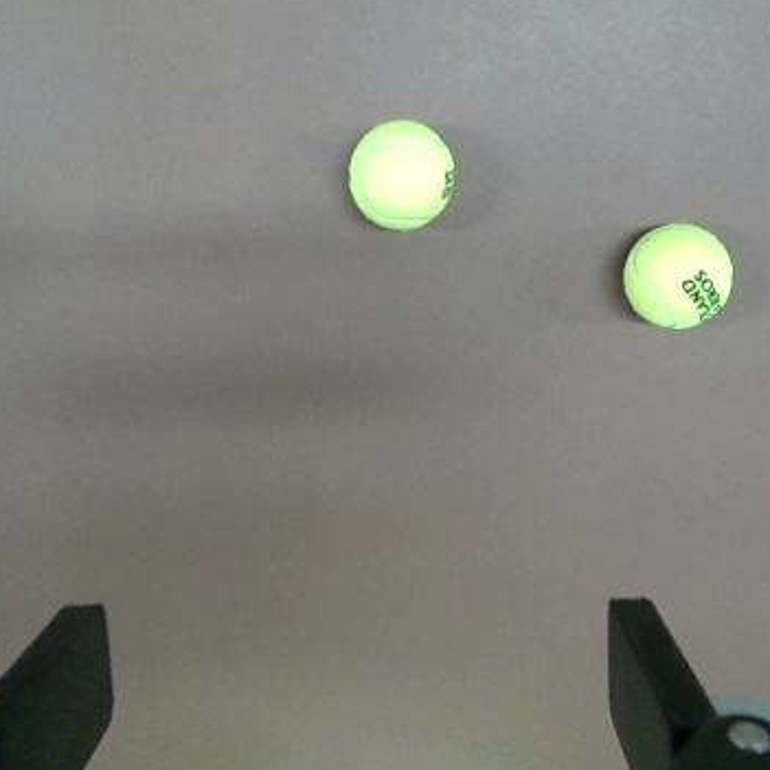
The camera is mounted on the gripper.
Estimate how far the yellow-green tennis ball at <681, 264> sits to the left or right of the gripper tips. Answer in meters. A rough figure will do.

Approximately 0.18 meters to the right.

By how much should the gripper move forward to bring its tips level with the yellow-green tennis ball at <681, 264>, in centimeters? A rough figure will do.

That'd be 36 centimeters.

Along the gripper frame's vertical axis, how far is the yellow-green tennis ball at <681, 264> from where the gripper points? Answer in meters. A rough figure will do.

You'd move 0.04 meters up.

